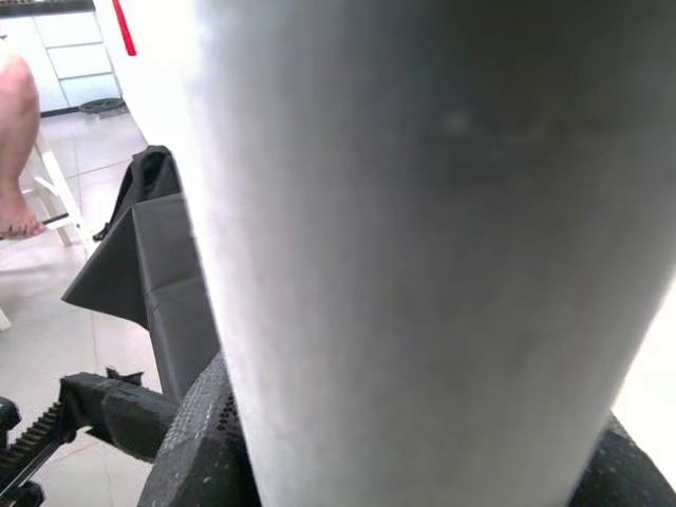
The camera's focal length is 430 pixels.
The distance from the camera to point <433, 228> is 2 in.
Judging by eye, point <461, 363> is 2 in from the camera.
Of point <560, 93> and point <648, 475>, the one sitting further away is point <648, 475>.
